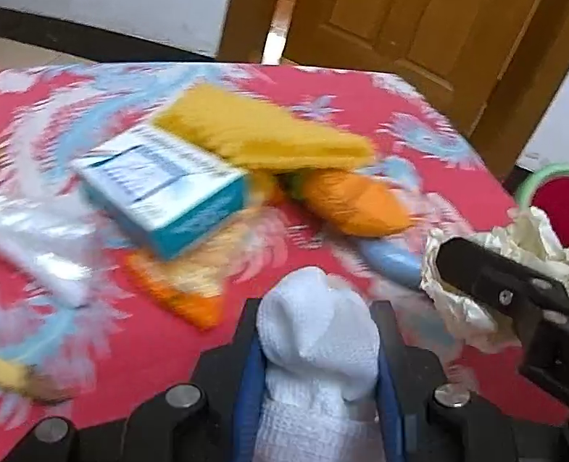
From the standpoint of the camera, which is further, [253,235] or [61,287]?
[253,235]

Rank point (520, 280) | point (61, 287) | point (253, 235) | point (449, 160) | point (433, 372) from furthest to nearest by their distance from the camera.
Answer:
point (449, 160)
point (253, 235)
point (61, 287)
point (520, 280)
point (433, 372)

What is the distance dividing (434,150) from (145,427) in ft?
1.09

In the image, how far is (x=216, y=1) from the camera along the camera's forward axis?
1146 mm

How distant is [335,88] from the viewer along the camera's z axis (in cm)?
38.3

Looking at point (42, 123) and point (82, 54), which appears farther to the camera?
point (82, 54)

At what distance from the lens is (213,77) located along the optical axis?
1.135ft

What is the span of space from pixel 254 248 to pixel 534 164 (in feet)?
4.37

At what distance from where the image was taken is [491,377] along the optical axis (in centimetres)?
20.4

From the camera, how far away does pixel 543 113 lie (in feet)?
3.67

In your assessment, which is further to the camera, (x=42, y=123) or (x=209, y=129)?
(x=42, y=123)

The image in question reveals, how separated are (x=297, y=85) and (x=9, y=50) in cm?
147.2

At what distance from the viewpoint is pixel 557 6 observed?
972mm

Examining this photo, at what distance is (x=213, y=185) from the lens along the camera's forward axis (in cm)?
19.0

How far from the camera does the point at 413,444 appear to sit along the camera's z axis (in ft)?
0.23

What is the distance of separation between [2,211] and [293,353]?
5.86 inches

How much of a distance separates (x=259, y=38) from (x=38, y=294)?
1302mm

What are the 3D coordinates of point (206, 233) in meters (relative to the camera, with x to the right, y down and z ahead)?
(-0.034, 0.001, 0.192)

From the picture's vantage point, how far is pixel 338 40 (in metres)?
1.51

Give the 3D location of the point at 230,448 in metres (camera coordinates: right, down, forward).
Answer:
(-0.010, 0.038, 0.072)

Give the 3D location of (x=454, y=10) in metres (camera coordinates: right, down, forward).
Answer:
(0.547, -0.715, 1.246)

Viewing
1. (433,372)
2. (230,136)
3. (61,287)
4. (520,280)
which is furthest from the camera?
(230,136)

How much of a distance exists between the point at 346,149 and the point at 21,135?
20.3 centimetres
